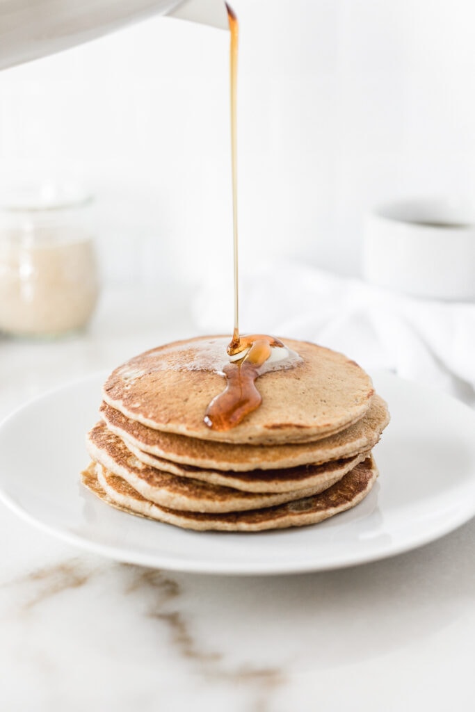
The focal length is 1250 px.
What is the length of the pancake at (x=238, y=519) at its widest or tallest, whichever is longer?
11.7 cm or so.
Tell me how long the top pancake at (x=283, y=392) is, end to end.
I make the top pancake at (x=283, y=392) about 11.8 cm.
